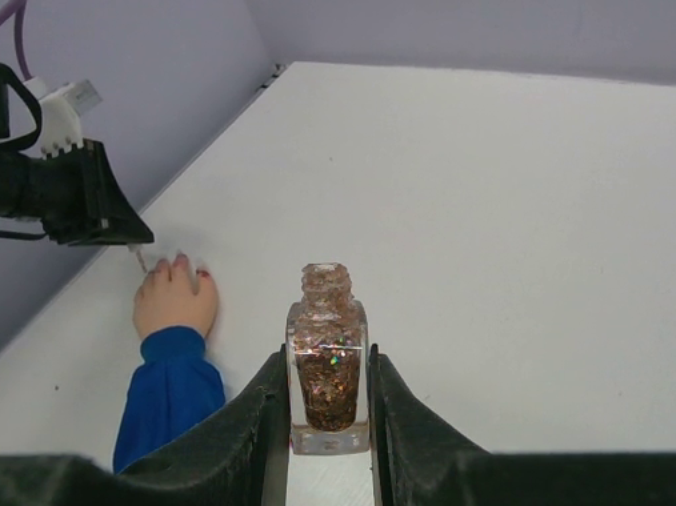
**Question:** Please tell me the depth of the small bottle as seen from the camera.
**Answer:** 12.3 centimeters

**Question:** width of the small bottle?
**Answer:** 1.8 centimeters

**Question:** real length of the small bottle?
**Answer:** 4.7 centimeters

